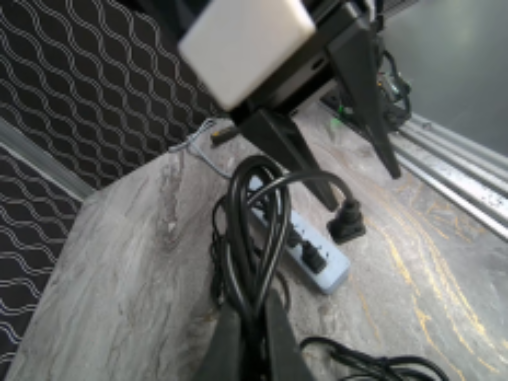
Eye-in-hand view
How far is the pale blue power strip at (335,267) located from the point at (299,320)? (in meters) approx. 0.070 m
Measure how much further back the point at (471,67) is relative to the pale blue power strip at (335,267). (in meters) approx. 0.129 m
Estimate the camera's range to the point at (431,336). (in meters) approx. 0.201 m
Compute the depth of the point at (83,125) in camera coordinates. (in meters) approx. 0.599 m
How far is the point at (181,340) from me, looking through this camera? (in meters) approx. 0.288 m
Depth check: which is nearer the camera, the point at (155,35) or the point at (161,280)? the point at (161,280)
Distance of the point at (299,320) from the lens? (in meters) approx. 0.250 m
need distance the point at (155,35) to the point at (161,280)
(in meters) approx. 0.533 m
